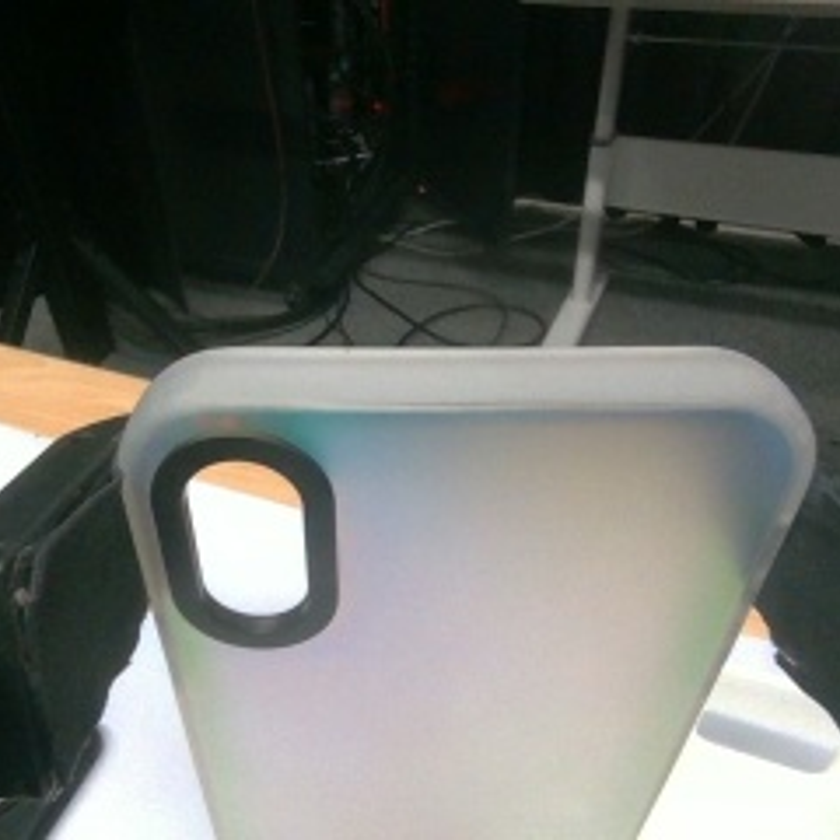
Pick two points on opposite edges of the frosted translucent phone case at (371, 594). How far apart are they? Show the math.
Real size ≈ 6.3 cm
Endpoints: (152, 594), (750, 594)
Apparent size = 750 − 152 = 598 px
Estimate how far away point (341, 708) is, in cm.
8.9
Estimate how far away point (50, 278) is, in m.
1.504
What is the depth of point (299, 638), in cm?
8.3
